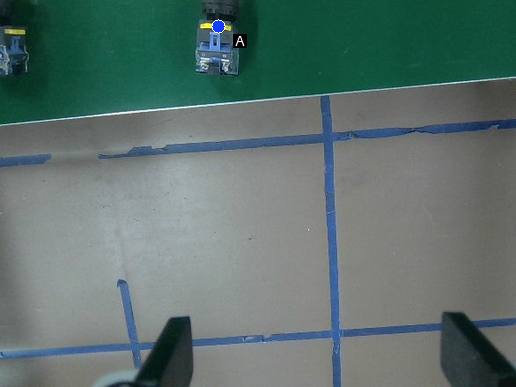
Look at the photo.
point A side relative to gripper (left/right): Left.
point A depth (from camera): 324 mm.
